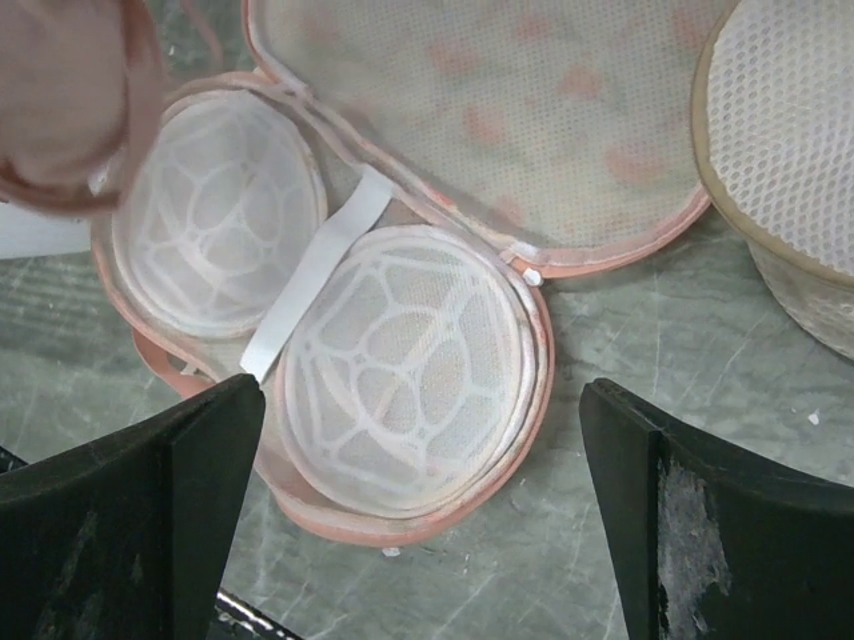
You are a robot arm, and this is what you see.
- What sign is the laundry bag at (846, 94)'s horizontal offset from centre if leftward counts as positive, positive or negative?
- negative
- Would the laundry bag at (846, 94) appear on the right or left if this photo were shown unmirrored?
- right
